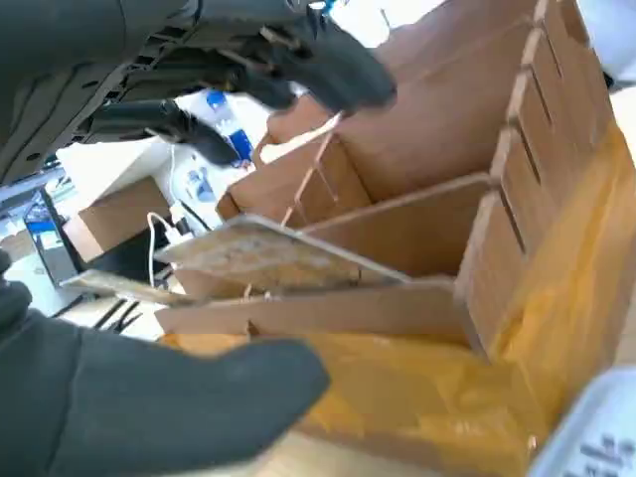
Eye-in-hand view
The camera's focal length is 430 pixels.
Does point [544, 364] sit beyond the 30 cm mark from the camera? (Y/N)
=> N
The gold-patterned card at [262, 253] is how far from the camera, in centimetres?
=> 11.0
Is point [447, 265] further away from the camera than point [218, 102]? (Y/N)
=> N
